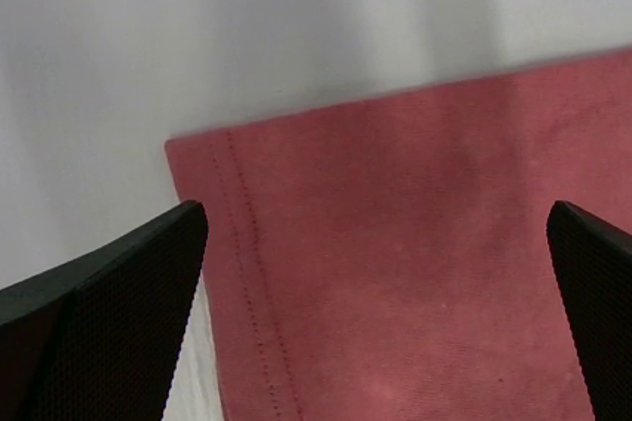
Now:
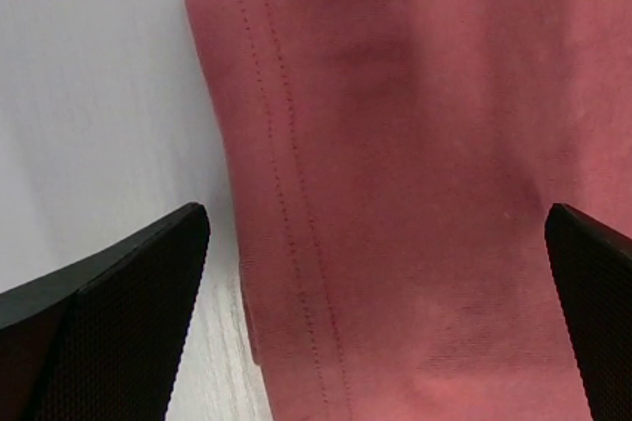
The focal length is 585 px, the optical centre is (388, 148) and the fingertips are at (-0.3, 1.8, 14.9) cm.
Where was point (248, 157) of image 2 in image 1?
[220, 273]
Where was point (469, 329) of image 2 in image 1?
[420, 409]
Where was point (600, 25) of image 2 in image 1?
[507, 144]
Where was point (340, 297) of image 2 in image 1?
[304, 388]
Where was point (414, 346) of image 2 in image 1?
out of view
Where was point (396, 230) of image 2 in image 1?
[350, 326]
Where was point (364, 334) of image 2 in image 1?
[327, 420]
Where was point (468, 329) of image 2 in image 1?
[419, 410]
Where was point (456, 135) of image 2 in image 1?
[397, 241]
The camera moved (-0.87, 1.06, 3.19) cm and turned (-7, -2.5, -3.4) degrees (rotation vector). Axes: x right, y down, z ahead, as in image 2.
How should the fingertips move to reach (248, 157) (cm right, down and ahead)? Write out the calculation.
In image 1: (220, 273)
Lens distortion: small
Without the rotation = (220, 273) rotated by (7, 2.5, 3.4) degrees = (245, 190)
Disparity in y = 190 - 157 = 33 px
Pixels from centre = 190 - 148 = 42 px
Depth = (focal length * move down - pixels from centre * move ahead) / disparity = (585 * 1.06 - 42 * 3.19) / 33 = (620.1 - 133.98) / 33 = 486.12 / 33 = 14.7 cm
Right of the camera = (x - centre x) * depth / focal length = (248 - 388) * 14.7 / 585 = -3.5 cm
Down from the camera = (y - centre y) * depth / focal length = (157 - 148) * 14.7 / 585 = 0.2 cm
From the fingertips = (right, down, depth) - fingertips = (-3.5, 0.2, 14.7) - (-0.3, 1.8, 14.9) = (-3.2, -1.6, -0.2) cm
Is that point where the fingertips would close? maybe
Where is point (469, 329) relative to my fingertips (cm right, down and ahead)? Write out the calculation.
In image 1: (420, 409)
Lens distortion: small
Without the rotation = (420, 409) rotated by (7, 2.5, 3.4) degrees = (431, 330)
Disparity in x = 431 - 469 = -38 px
Pixels from centre = 431 - 388 = 43 px
Depth = (focal length * move right - pixels from centre * move ahead) / disparity = (585 * (-0.87) - 43 * 3.19) / (-38) = (-508.95 - 137.17) / (-38) = -646.12 / (-38) = 17.0 cm
Right of the camera = (x - centre x) * depth / focal length = (469 - 388) * 17.0 / 585 = 2.4 cm
Down from the camera = (y - centre y) * depth / focal length = (329 - 148) * 17.0 / 585 = 5.3 cm
From the fingertips = (right, down, depth) - fingertips = (2.4, 5.3, 17.0) - (-0.3, 1.8, 14.9) = (2.7, 3.5, 2.1) cm
Is that point where the fingertips would close? no
